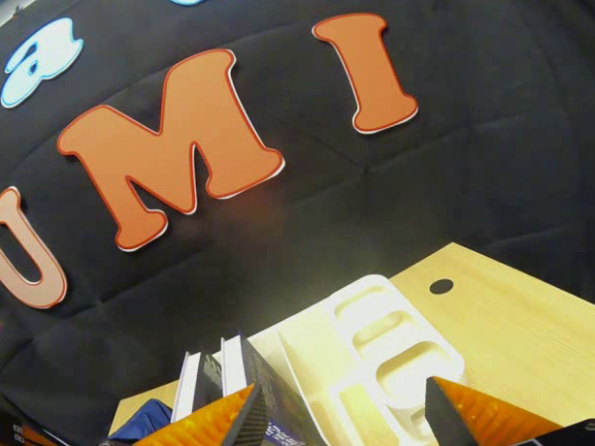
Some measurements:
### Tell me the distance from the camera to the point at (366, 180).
Approx. 62.7 centimetres.

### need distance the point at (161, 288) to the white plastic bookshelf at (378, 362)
Approx. 47.7 centimetres.

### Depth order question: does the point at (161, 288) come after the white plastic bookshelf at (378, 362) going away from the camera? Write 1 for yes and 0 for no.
1

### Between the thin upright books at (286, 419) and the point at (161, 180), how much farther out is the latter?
Approx. 23.0 centimetres.

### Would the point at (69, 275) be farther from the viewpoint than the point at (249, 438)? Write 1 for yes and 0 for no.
1

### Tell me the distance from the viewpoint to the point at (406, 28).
Approx. 53.9 centimetres.

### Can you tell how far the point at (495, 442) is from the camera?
Approx. 6.0 centimetres.

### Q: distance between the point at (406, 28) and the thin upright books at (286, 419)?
Approx. 83.8 centimetres.

